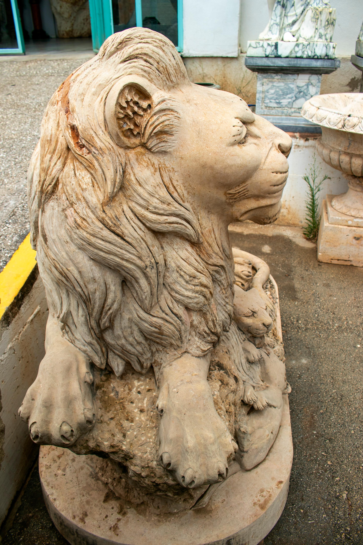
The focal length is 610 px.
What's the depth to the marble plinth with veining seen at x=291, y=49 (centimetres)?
332.0 centimetres.

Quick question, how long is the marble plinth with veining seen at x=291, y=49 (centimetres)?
47.1 centimetres.

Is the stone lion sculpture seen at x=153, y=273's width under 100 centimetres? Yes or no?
Yes.

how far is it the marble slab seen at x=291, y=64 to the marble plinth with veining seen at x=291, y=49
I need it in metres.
0.075 metres.

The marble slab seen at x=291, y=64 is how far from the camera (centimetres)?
334.1 centimetres.

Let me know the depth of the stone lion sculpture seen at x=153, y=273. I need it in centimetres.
158.5 centimetres.

